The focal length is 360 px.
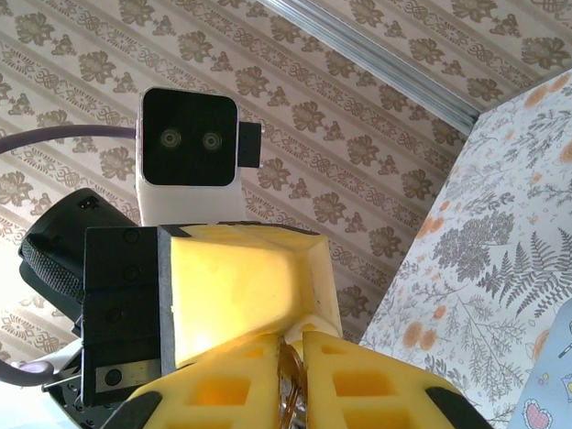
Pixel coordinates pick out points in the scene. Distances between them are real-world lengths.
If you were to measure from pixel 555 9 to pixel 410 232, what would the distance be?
43.1 cm

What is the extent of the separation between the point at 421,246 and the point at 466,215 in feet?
0.34

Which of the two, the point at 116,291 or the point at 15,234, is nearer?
the point at 116,291

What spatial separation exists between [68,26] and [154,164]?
29.73 inches

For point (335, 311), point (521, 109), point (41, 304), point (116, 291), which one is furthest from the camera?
point (41, 304)

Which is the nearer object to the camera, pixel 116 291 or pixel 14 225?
pixel 116 291

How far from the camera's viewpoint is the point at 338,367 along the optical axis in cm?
7.2

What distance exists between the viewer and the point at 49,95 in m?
0.69

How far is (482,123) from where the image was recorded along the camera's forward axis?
2.173 feet

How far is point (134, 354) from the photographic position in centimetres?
14.1

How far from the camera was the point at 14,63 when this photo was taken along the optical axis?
27.19 inches

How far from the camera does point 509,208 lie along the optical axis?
451mm

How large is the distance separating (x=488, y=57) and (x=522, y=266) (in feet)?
1.36

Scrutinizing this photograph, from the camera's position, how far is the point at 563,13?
478mm

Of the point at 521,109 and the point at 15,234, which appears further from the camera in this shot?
the point at 15,234

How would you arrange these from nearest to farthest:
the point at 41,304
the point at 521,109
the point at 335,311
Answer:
the point at 335,311, the point at 521,109, the point at 41,304

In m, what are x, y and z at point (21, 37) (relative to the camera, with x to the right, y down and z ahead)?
(-0.519, -0.348, 0.695)

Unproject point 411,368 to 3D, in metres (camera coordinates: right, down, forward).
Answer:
(0.025, 0.031, 0.070)

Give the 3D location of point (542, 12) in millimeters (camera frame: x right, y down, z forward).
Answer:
(358, -282, 491)

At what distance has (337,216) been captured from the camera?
2.425 ft

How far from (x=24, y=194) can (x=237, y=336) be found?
0.77 meters

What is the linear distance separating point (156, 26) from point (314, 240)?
2.559 feet

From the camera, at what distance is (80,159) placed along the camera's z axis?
69.2 cm
